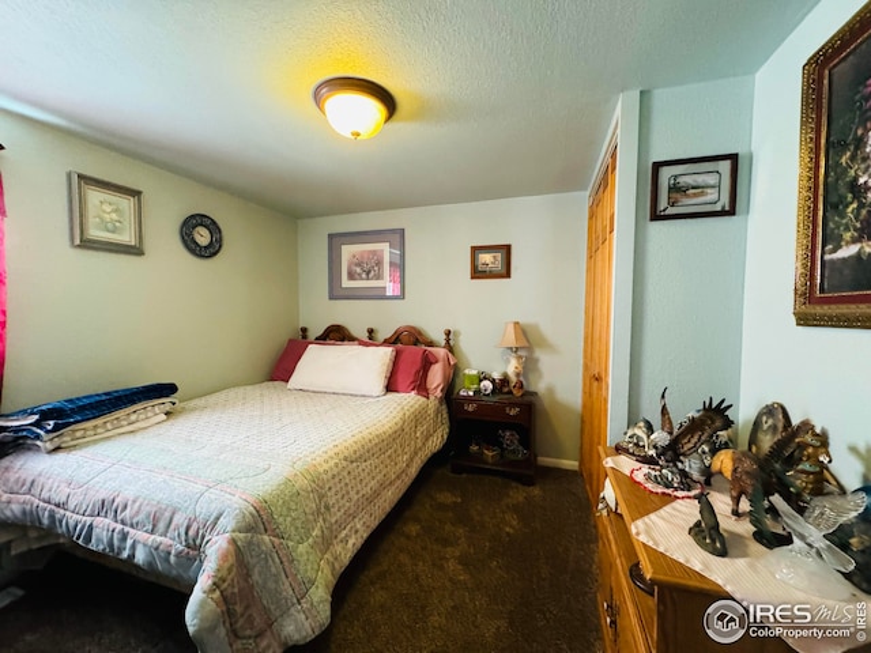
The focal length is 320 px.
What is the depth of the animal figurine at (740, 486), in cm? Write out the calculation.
Endpoints: (736, 449), (736, 518)
Actual span ≈ 17.8 cm
Span in the image = 518 − 449 = 69 px
Depth = focal length × actual span / span in the image = 320 × 17.8 / 69 = 82.6 cm
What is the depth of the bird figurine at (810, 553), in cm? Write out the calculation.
Endpoints: (826, 496), (826, 599)
Actual span ≈ 20.3 cm
Span in the image = 599 − 496 = 103 px
Depth = focal length × actual span / span in the image = 320 × 20.3 / 103 = 63.1 cm
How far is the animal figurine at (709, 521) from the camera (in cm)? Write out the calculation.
Endpoints: (699, 493), (723, 557)
Actual span ≈ 15.7 cm
Span in the image = √((723 − 699)² + (557 − 493)²) = 68 px
Depth = focal length × actual span / span in the image = 320 × 15.7 / 68 = 73.9 cm
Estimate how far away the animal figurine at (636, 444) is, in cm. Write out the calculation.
Endpoints: (644, 418), (644, 464)
Actual span ≈ 17.2 cm
Span in the image = 464 − 418 = 46 px
Depth = focal length × actual span / span in the image = 320 × 17.2 / 46 = 119.7 cm
